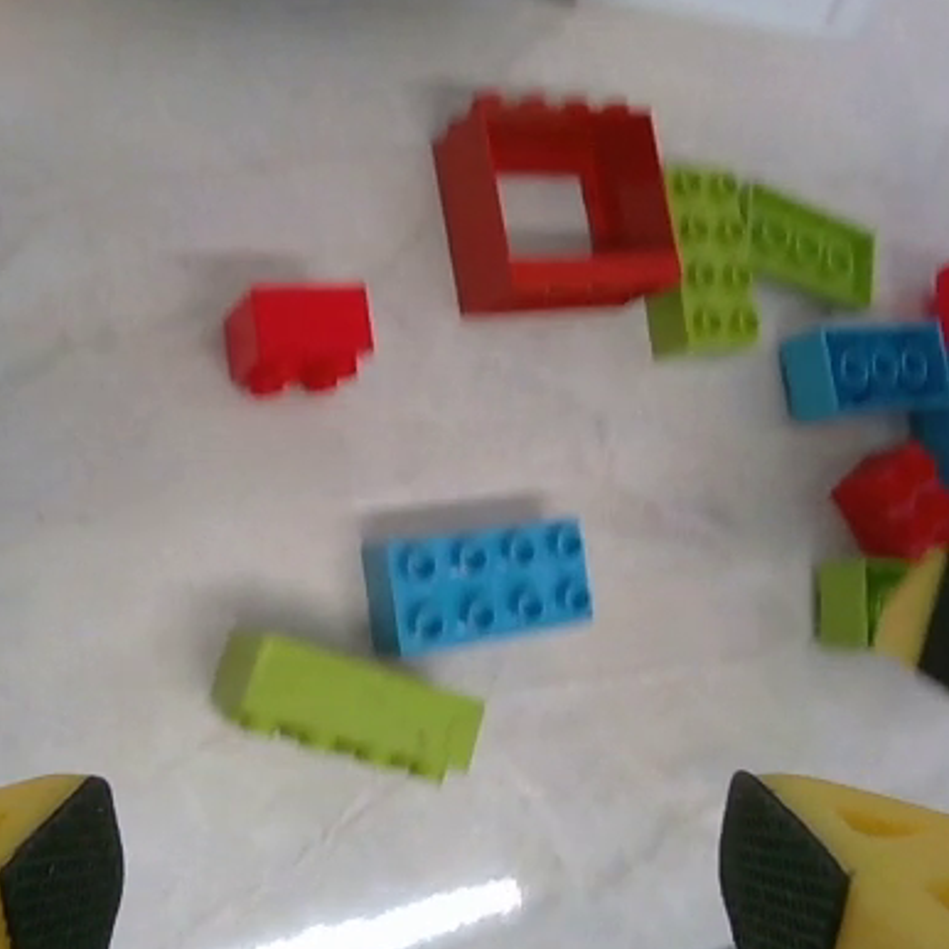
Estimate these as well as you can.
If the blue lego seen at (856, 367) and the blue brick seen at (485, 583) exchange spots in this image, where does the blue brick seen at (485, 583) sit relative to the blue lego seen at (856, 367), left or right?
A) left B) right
B

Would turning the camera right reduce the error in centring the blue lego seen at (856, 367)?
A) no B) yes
B

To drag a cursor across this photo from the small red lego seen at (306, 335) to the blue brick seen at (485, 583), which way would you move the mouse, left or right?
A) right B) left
A

